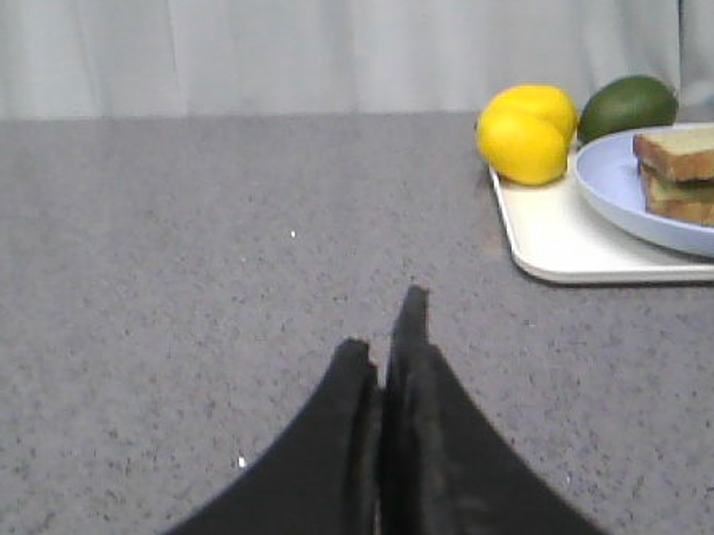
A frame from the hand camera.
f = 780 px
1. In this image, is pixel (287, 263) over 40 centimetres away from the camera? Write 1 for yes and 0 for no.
1
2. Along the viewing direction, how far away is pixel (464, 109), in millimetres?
827 millimetres
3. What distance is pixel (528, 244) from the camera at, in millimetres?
558 millimetres
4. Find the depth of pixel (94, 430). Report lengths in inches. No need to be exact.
16 inches
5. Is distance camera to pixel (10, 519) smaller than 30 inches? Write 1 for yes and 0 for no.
1
